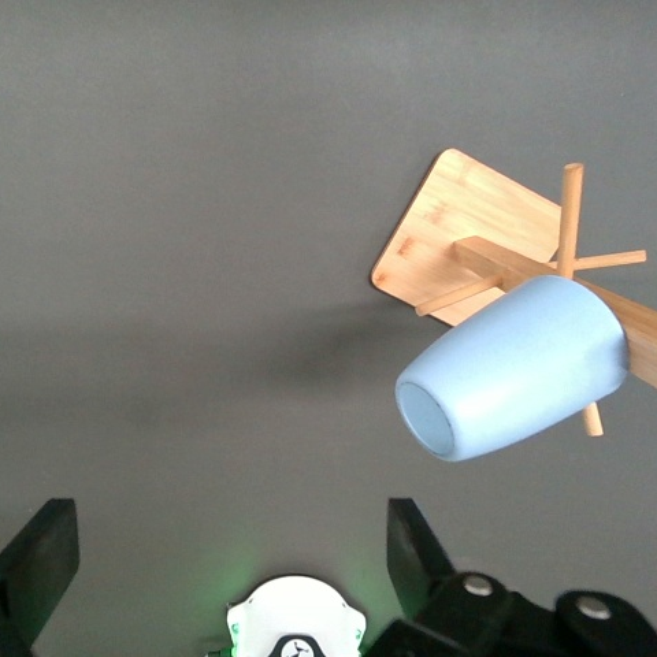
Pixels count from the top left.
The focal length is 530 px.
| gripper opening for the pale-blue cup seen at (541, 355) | 6.8 cm |
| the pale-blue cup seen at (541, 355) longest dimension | 11.9 cm |
